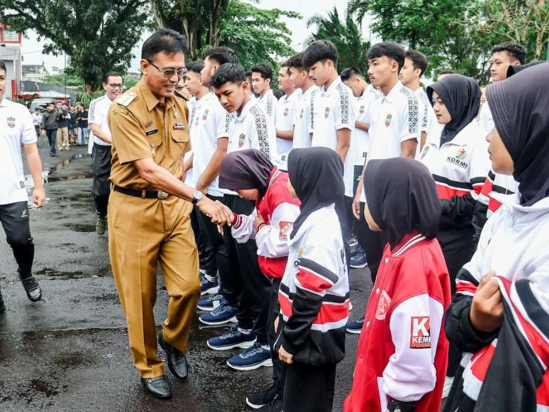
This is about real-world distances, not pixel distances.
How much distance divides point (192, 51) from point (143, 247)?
19.6 metres

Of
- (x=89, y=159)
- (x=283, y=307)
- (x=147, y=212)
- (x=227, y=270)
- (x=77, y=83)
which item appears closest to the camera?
(x=283, y=307)

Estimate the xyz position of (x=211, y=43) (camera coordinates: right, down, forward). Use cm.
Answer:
(-243, -629, 2250)

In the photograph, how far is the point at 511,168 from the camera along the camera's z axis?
1.65 m

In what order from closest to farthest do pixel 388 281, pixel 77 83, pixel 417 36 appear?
pixel 388 281, pixel 417 36, pixel 77 83

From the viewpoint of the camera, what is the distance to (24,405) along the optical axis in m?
3.51

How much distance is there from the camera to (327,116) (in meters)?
5.61

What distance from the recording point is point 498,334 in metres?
1.63

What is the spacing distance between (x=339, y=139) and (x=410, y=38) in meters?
23.7

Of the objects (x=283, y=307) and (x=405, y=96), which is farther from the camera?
(x=405, y=96)

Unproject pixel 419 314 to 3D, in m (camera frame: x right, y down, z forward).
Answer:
(0.55, 0.41, 2.26)

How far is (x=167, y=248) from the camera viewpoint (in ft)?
12.6

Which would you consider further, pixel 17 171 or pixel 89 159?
pixel 89 159

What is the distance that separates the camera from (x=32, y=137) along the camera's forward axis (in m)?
5.14

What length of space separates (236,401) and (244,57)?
1030 inches

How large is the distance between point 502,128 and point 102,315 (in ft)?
13.7

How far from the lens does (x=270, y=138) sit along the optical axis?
492 centimetres

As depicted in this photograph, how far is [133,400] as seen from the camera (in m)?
3.62

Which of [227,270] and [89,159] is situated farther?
[89,159]

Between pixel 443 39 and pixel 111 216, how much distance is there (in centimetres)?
2378

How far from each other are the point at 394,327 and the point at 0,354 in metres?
3.21

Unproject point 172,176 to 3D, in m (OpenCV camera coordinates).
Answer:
(-0.64, -0.19, 3.62)

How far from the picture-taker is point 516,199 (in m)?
1.67
